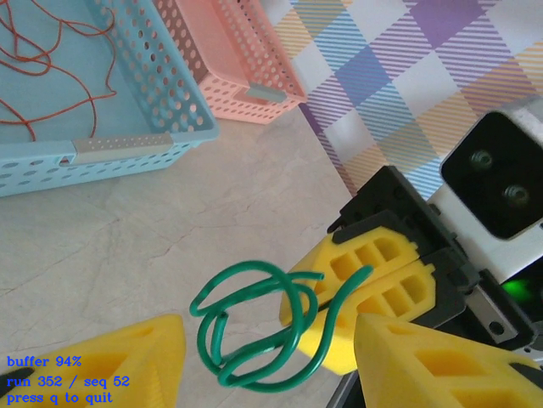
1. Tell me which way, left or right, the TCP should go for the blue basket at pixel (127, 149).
left
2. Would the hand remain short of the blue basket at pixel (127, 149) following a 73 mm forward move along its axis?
yes
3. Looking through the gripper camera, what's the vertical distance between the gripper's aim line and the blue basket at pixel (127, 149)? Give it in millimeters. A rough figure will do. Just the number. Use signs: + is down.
-4
